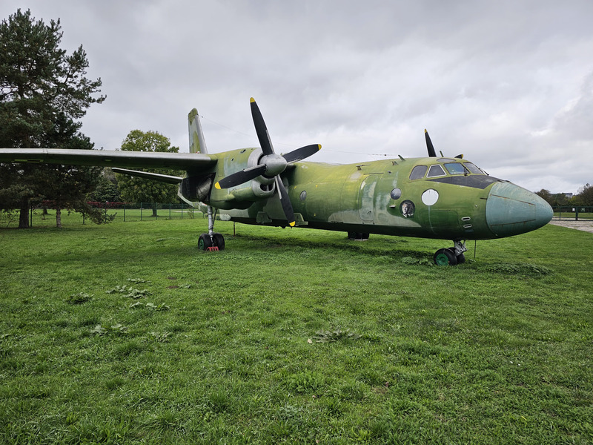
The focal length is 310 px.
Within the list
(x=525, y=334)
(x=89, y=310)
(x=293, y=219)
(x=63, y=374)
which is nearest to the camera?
(x=63, y=374)

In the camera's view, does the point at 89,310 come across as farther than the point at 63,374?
Yes

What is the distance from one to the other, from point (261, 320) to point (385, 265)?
17.8 feet

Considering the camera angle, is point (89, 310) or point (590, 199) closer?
point (89, 310)

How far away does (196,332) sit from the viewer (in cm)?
449

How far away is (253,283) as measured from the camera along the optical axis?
7.35m

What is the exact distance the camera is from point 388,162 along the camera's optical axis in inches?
422

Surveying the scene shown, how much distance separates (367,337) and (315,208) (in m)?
7.90

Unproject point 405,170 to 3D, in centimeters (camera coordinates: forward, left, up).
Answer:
(995, -346, 167)

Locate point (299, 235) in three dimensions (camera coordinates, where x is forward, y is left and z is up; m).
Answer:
(18.75, -0.16, -0.78)

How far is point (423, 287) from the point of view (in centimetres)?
681

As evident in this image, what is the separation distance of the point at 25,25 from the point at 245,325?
27.1m

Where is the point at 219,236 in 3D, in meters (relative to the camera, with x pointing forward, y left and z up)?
(13.10, 3.22, -0.58)

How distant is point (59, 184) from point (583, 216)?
58.1 meters

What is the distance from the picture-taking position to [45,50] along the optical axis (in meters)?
21.4

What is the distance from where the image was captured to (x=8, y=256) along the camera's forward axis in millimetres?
10812

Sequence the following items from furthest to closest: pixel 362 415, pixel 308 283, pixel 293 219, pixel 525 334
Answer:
pixel 293 219, pixel 308 283, pixel 525 334, pixel 362 415

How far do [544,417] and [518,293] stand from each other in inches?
175

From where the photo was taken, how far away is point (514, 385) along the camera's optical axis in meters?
3.13

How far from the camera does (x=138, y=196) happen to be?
41.3 metres

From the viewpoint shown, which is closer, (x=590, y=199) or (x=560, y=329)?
(x=560, y=329)

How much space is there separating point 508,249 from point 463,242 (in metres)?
5.02

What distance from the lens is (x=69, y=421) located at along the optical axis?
2639 mm
